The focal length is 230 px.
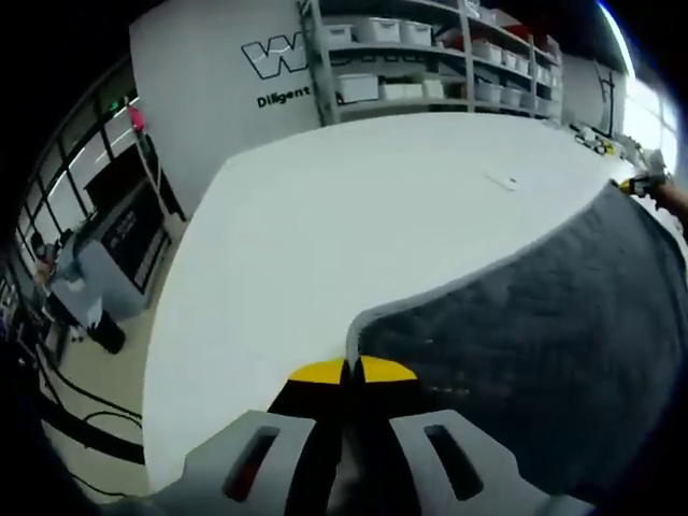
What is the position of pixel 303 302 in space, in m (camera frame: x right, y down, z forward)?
(-0.034, 0.035, 0.169)

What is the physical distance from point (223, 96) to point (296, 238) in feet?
9.17

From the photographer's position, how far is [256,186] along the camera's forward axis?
36.9cm

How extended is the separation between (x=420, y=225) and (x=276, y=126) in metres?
2.75

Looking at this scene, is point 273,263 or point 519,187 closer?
point 273,263

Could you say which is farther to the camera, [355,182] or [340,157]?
[340,157]

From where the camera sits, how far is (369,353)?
4.88 inches

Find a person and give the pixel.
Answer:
(43, 273)

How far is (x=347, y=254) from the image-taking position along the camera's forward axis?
7.91 inches

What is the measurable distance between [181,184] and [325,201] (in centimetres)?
299.5

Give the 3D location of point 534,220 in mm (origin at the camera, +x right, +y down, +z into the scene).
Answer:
(215, -41, 195)

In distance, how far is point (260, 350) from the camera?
0.465 ft

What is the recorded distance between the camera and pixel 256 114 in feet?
7.00

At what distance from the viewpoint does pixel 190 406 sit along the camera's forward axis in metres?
0.11

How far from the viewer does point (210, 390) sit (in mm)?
119

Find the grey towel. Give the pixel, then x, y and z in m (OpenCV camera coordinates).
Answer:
[538, 324], at (0.132, 0.047, 0.112)

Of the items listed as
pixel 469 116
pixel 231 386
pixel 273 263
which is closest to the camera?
pixel 231 386

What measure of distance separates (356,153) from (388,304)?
13.84 inches

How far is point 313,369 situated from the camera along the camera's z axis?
0.09m
